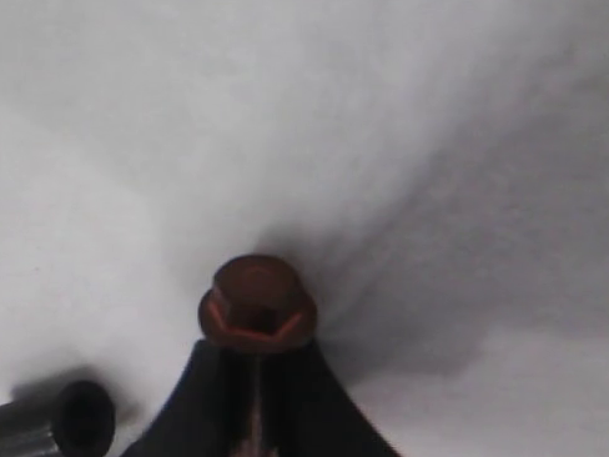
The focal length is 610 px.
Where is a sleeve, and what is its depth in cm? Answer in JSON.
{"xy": [40, 430], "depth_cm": 12.6}
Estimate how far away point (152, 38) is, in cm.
10.2
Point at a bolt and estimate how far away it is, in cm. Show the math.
Location: (258, 302)
Opposite edges: (200, 304), (315, 304)
Size in pixels = 315 - 200 = 115 px
Actual size ≈ 1.9 cm
Distance = focal length × actual size / size in pixels = 610 × 1.9 / 115 = 10.1 cm
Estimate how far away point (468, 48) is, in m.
0.085
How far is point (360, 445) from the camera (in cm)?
8.1
